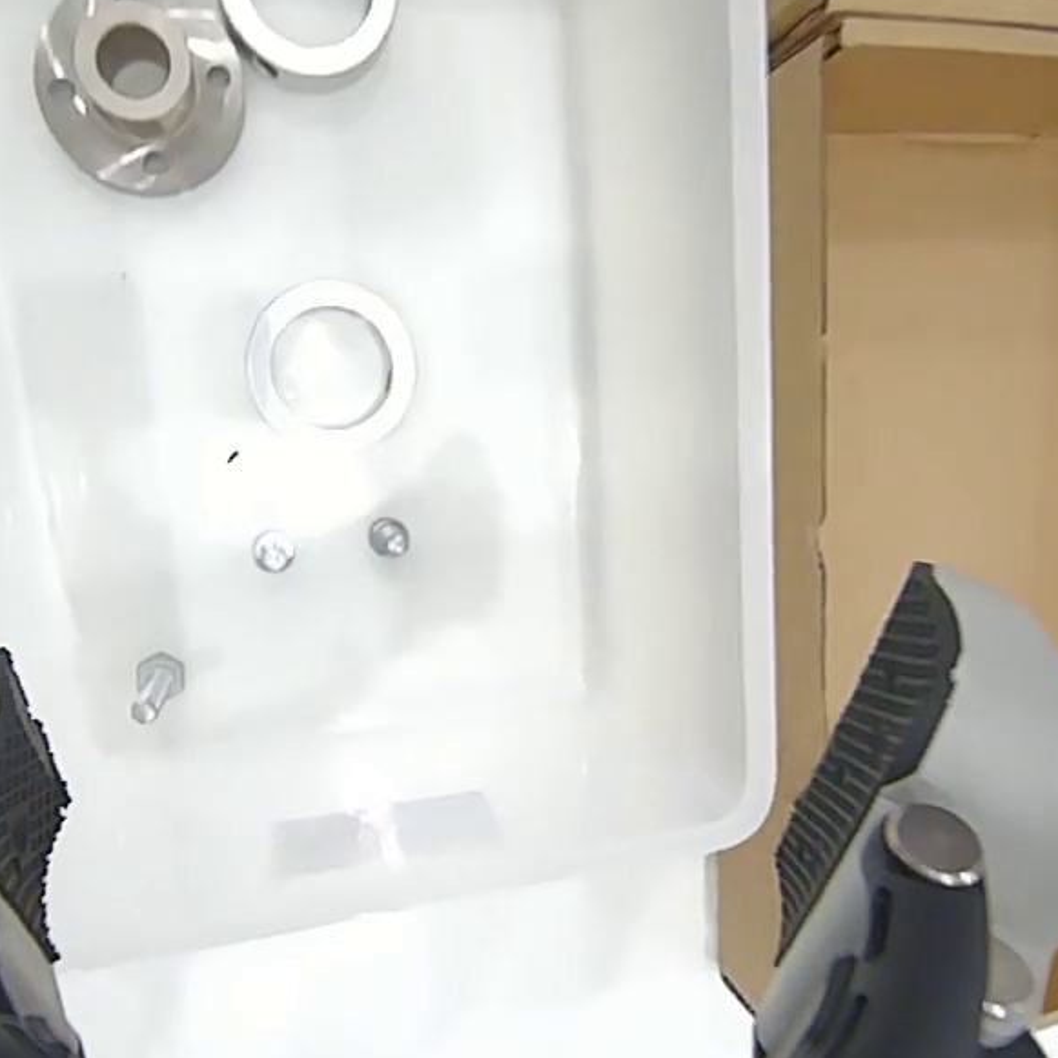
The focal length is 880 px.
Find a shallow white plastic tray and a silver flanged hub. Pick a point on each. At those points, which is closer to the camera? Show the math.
Shallow white plastic tray: at (13, 434), depth ≈ 25.9 cm
Silver flanged hub: at (133, 68), depth ≈ 22.9 cm
Comparison: 22.9 < 25.9
Answer: silver flanged hub
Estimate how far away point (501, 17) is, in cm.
26.2
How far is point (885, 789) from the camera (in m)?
0.089
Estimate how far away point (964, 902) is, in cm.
7.6
